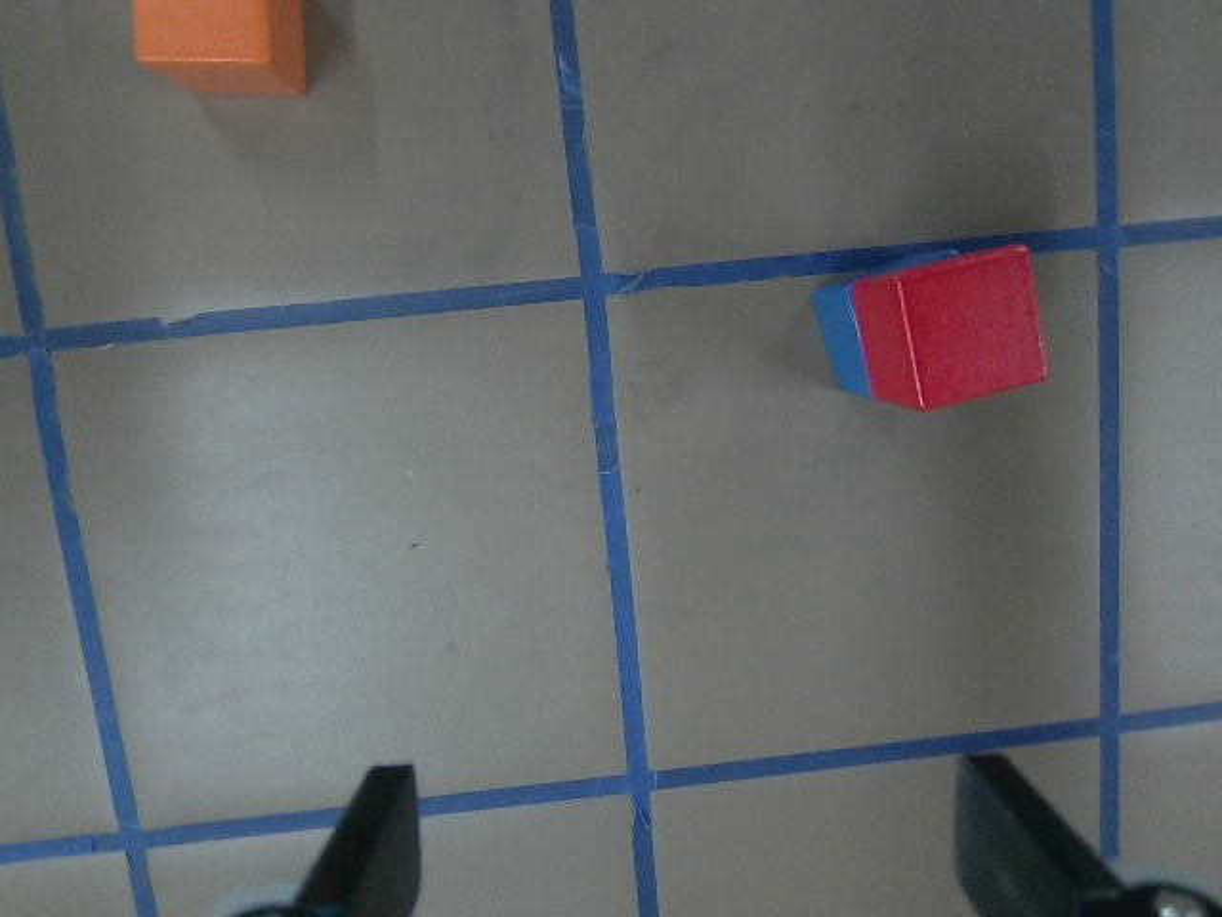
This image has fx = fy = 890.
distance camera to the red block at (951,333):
12 inches.
